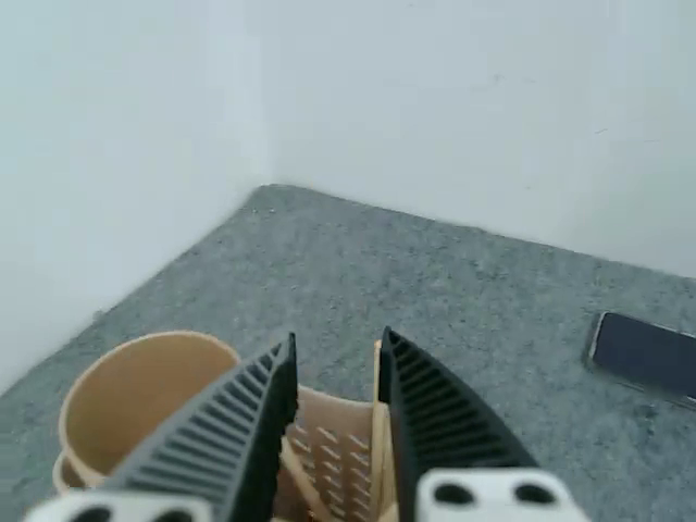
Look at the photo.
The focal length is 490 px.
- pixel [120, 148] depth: 498 mm.
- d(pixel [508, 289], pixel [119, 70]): 444 mm.
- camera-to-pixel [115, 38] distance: 455 mm.
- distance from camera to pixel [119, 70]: 469 mm.
